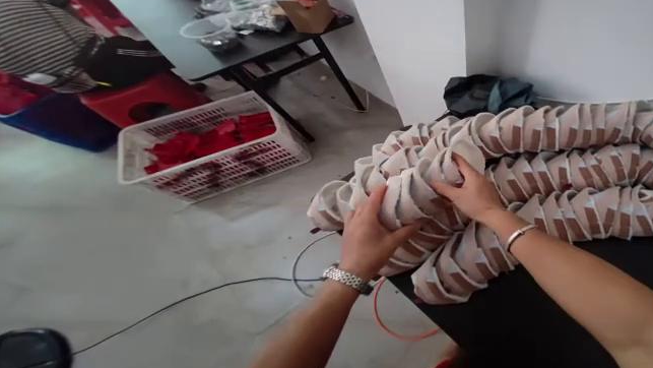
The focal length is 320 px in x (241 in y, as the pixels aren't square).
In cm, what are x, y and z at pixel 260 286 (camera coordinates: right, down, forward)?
(-22.2, 53.5, 162.5)

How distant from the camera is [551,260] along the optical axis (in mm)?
304

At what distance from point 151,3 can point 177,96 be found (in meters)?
0.573

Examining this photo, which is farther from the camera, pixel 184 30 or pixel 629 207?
pixel 184 30

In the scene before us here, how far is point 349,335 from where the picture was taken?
136.1 centimetres

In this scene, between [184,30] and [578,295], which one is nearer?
[578,295]

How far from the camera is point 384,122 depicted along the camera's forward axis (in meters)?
1.634

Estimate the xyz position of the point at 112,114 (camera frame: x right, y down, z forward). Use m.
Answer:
(-0.903, -0.447, 1.893)

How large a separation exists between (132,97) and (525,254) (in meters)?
2.052

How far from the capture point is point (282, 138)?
1.559 meters

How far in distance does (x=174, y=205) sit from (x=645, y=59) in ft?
6.592

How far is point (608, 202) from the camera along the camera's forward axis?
17.21 inches

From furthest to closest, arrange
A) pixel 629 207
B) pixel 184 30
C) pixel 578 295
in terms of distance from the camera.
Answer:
pixel 184 30 → pixel 629 207 → pixel 578 295

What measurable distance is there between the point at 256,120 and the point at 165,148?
409mm

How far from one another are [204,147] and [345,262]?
1.552 meters

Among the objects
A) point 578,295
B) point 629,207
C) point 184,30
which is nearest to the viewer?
point 578,295

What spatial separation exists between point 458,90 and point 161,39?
117.8cm

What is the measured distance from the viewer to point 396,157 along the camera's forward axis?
1.878 feet

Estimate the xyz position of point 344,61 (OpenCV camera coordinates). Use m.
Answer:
(0.065, -0.809, 1.606)

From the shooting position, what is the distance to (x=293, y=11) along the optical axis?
1022 mm

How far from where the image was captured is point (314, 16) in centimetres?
102.8

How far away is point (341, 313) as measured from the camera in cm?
41.5
